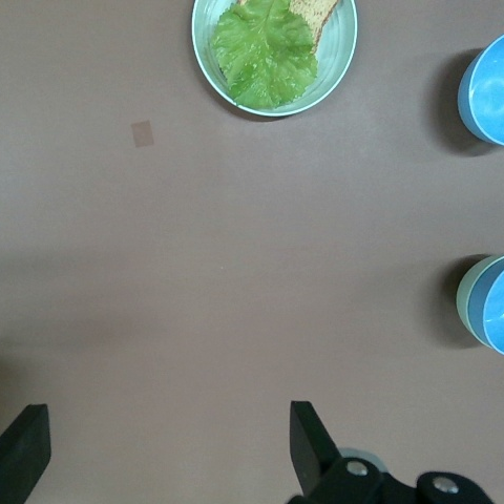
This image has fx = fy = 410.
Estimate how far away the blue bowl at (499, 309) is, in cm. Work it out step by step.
True span ≈ 12.0 cm
Opposite edges: (498, 261), (498, 351)
Span in the image = 351 − 261 = 90 px
Depth = focal length × true span / span in the image = 410 × 12.0 / 90 = 54.7 cm
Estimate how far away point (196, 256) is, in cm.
54.1
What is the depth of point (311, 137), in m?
0.524
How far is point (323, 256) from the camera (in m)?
0.551
